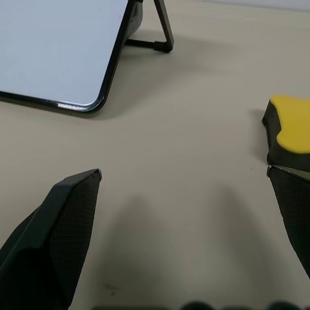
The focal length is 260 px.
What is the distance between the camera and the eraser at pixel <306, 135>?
145 millimeters
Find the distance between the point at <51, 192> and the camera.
73 millimeters
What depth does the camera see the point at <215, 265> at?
108 millimeters
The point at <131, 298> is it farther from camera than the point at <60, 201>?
Yes
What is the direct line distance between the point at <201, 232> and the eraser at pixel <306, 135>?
85 millimeters
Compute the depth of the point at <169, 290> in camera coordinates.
101 millimeters
